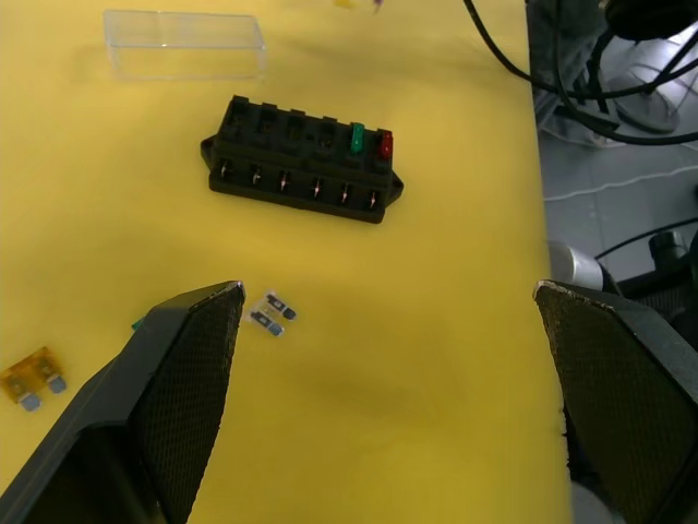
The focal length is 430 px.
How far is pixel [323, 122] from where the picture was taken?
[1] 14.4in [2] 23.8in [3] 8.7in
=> [3] 8.7in
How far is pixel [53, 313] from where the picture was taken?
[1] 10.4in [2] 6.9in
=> [2] 6.9in
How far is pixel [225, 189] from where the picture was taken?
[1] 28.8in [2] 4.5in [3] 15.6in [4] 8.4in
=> [4] 8.4in
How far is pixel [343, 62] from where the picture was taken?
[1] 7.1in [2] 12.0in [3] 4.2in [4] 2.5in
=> [2] 12.0in
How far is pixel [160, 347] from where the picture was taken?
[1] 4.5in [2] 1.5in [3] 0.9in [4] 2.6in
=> [4] 2.6in
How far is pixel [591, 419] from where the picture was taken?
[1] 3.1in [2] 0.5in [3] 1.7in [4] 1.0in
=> [1] 3.1in
